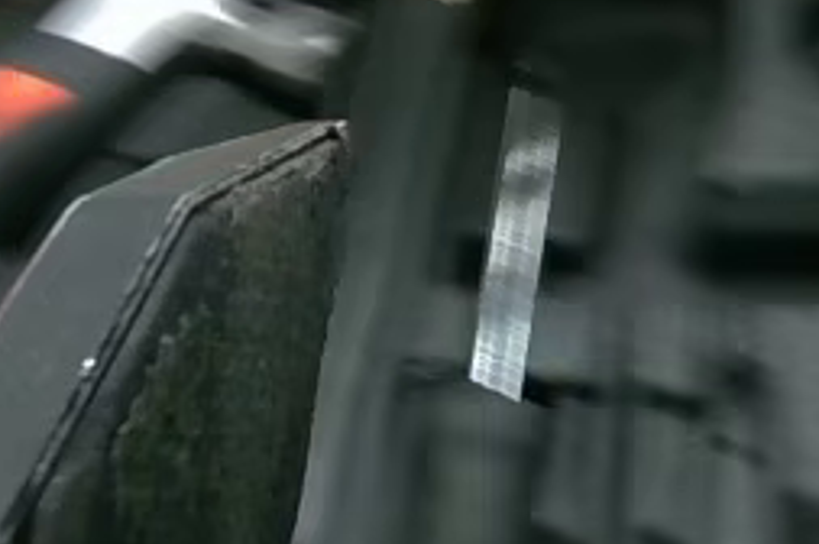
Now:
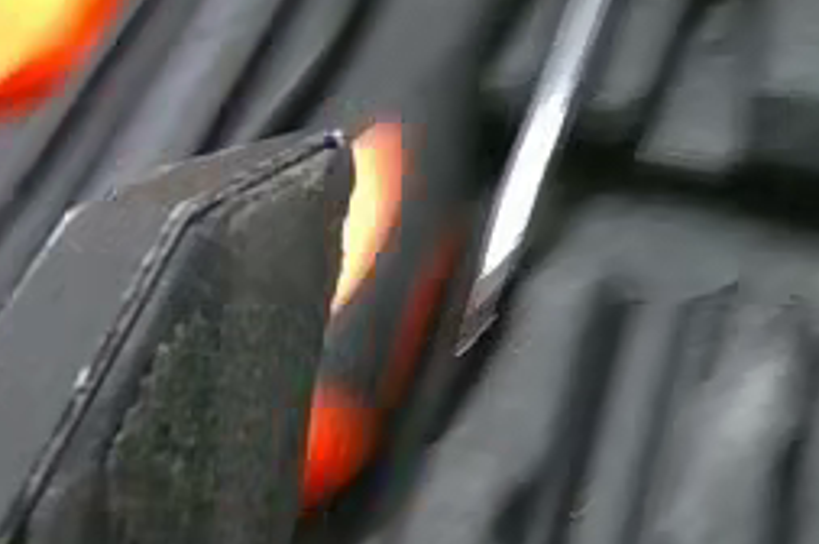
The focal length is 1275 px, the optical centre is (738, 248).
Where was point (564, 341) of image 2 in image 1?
out of view
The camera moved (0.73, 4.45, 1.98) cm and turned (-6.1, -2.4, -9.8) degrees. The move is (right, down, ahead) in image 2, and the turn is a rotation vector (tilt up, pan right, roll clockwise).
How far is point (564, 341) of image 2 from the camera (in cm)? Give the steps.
Match in image 1: out of view, so can't triangulate
Depth ≈ 17.7 cm
